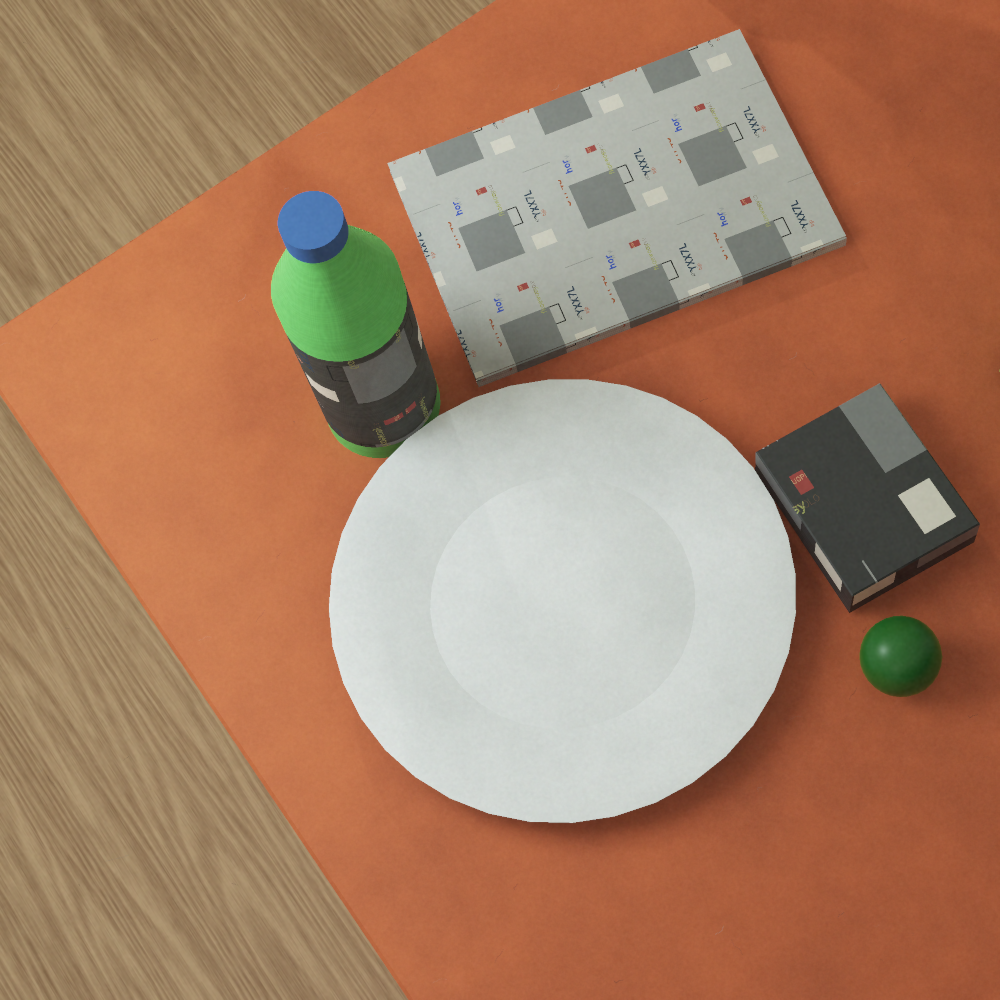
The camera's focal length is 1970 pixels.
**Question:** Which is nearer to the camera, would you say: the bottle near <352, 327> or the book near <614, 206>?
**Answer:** bottle

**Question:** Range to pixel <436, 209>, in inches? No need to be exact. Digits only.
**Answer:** 43

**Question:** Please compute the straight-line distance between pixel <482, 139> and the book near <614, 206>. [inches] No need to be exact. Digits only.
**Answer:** 3

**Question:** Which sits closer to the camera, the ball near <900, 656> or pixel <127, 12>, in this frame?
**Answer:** ball near <900, 656>

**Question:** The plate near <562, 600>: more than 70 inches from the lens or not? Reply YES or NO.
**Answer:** NO.

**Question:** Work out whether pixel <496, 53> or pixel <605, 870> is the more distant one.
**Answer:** pixel <496, 53>

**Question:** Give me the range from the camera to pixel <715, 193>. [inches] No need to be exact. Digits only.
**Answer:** 43

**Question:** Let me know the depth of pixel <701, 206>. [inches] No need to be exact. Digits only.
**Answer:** 43

